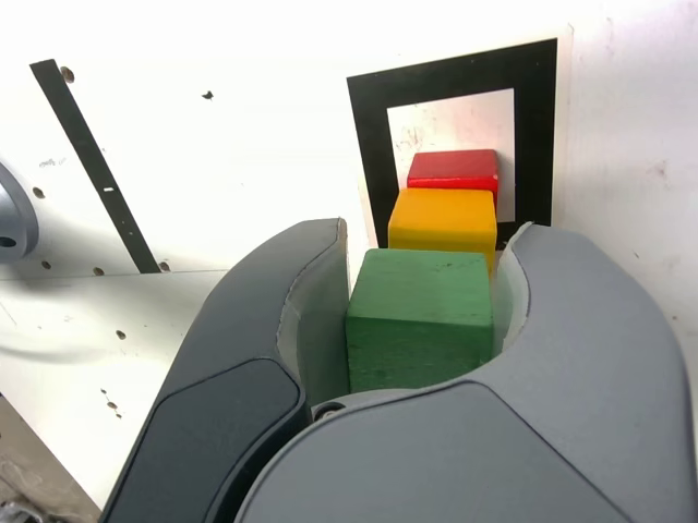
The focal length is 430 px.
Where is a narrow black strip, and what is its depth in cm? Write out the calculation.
Pixel: (47, 73)
Edges: (41, 62), (149, 272)
Size in pixels = √((149 - 41)² + (272 - 62)²) = 236 px
Actual size ≈ 14.9 cm
Distance from the camera = focal length · actual size / size in pixels = 430 · 14.9 / 236 = 27.1 cm
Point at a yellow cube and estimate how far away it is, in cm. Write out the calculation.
Pixel: (432, 218)
Edges: (390, 223), (495, 232)
Size in pixels = √((495 - 390)² + (232 - 223)²) = 105 px
Actual size ≈ 3.9 cm
Distance from the camera = focal length · actual size / size in pixels = 430 · 3.9 / 105 = 16.0 cm
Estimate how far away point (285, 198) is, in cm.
26.1
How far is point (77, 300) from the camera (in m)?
0.361
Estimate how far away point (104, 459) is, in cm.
51.7
